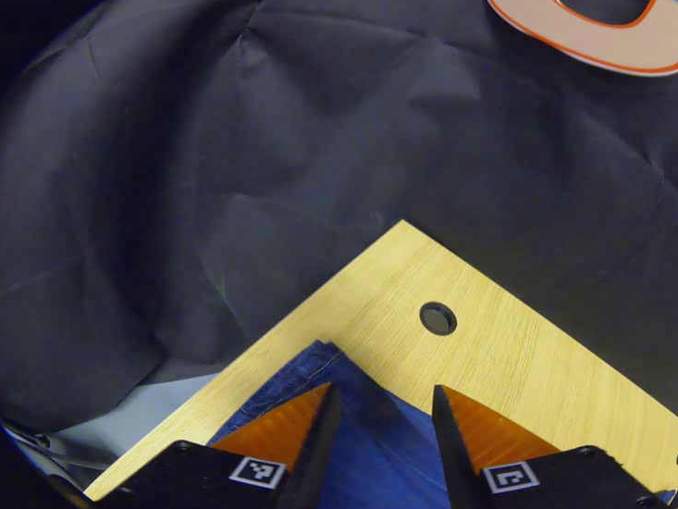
Going by depth from the camera, is pixel (585, 422) the nearer one relative to the jeans at (363, 466)? Answer yes or no.
no
Which one is less deep in the scene, pixel (531, 384) or pixel (251, 414)?
pixel (251, 414)
Need to know the nearer one: pixel (276, 108) or pixel (171, 428).
pixel (171, 428)
Check whether the distance from the camera to pixel (546, 214) exceeds 500 millimetres. Answer yes or no.
no
Camera distance of pixel (356, 67)? Roughly is fine. Say it as you would aloud.
three hundred eighty millimetres
